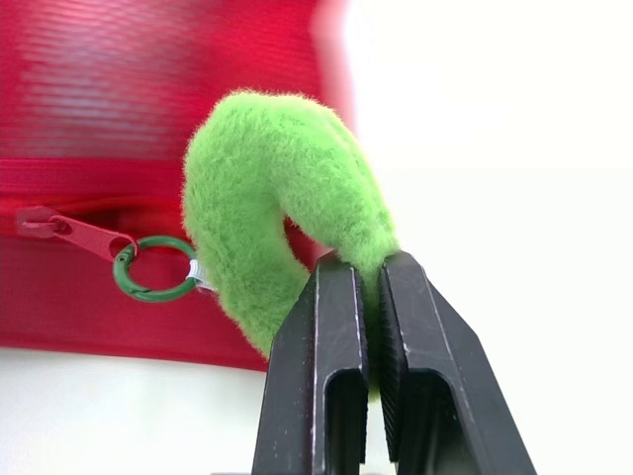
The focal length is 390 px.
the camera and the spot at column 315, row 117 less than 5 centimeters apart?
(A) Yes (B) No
B
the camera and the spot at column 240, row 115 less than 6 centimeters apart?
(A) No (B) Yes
A
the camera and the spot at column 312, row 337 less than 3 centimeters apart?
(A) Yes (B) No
B
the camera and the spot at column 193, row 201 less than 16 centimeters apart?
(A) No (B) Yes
B
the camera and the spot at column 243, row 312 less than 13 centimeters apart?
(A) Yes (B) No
A
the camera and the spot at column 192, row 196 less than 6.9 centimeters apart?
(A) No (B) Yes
A
